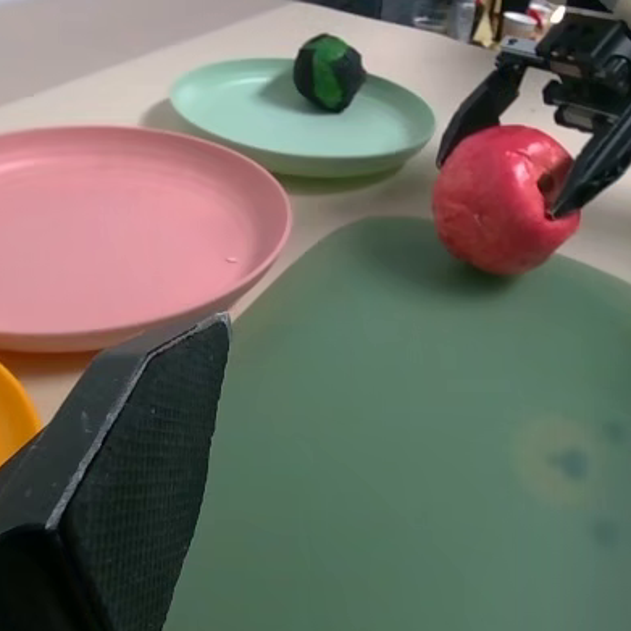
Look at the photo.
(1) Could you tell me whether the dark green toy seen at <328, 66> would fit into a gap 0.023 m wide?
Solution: No
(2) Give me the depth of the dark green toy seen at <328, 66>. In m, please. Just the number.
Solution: 0.482
